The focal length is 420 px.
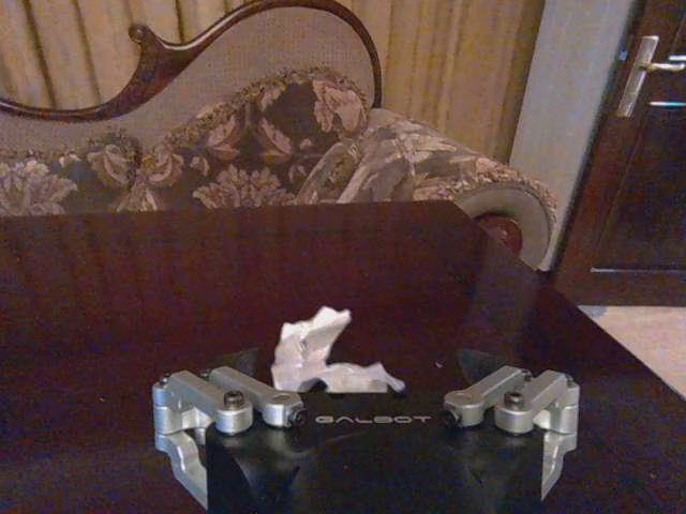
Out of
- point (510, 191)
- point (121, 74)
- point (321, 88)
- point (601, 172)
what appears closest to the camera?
point (510, 191)

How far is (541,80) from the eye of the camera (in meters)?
1.74

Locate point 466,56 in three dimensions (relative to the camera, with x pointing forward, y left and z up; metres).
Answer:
(2.104, -0.648, 1.035)

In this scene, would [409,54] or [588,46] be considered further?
[409,54]

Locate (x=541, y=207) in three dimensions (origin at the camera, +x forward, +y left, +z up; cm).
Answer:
(90.2, -43.9, 11.5)

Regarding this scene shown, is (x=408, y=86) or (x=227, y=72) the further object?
(x=408, y=86)

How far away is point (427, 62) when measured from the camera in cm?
210.2

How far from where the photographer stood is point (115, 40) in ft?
5.75

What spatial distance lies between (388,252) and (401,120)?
1080 mm

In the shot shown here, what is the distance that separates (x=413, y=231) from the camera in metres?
0.42

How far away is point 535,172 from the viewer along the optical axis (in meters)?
1.80

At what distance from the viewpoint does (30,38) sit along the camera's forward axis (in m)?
1.68

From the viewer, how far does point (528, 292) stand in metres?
0.33

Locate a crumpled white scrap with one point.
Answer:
(323, 354)

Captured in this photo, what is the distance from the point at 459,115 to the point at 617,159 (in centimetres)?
94.7

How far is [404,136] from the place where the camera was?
1.22 metres

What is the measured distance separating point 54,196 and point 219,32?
735 millimetres

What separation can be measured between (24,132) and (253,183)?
30.25 inches
